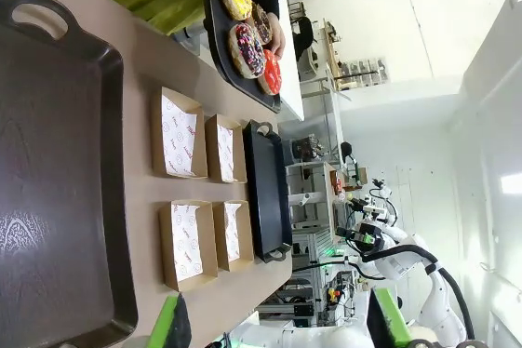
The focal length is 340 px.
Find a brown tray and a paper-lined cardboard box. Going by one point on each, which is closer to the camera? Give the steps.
Brown tray: pixel (56, 286), depth: about 30.6 cm
Paper-lined cardboard box: pixel (217, 125), depth: about 68.6 cm
Compare the depths: 30.6 < 68.6
Answer: brown tray
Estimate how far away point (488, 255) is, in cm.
314.6
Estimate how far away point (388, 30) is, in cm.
429.7
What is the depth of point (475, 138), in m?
3.37
